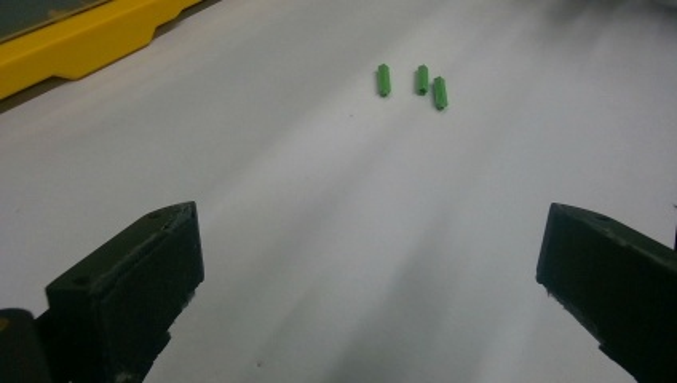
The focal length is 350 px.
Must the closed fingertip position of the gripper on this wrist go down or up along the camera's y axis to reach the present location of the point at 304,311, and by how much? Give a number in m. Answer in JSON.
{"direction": "down", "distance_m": 0.040}

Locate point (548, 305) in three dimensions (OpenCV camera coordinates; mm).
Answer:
(87, 48, 142)

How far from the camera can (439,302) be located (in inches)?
5.48

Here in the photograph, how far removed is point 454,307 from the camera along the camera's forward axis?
138 millimetres

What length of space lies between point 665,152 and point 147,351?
273 millimetres

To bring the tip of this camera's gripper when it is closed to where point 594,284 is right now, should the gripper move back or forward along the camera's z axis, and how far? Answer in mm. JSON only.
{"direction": "back", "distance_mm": 39}

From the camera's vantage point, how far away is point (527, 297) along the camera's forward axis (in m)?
0.143

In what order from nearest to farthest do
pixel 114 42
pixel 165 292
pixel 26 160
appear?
1. pixel 165 292
2. pixel 26 160
3. pixel 114 42

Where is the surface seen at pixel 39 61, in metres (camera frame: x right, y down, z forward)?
(-0.153, -0.066, 0.176)

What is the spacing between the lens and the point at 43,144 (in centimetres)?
16.9

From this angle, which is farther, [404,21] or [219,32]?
[404,21]

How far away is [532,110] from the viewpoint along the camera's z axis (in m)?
0.214

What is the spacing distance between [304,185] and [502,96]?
14.5 cm

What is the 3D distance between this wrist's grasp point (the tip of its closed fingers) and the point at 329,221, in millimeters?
47

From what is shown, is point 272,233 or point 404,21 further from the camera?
point 404,21

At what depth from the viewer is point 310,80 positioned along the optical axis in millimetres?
213

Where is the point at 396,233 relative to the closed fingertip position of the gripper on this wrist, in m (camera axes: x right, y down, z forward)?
(0.016, 0.013, 0.043)

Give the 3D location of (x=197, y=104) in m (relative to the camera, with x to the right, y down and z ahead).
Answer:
(-0.078, -0.048, 0.193)

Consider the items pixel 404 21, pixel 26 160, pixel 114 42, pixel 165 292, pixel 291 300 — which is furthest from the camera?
pixel 404 21

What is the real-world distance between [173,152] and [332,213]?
0.283ft

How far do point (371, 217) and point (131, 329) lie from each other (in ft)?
0.366

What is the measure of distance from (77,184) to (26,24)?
9.2 centimetres

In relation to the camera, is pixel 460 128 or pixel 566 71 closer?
pixel 460 128

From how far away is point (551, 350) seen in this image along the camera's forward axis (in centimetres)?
13.2

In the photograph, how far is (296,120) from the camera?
0.192m

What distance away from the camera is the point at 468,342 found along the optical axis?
0.131 meters

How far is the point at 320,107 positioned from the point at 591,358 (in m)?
0.170
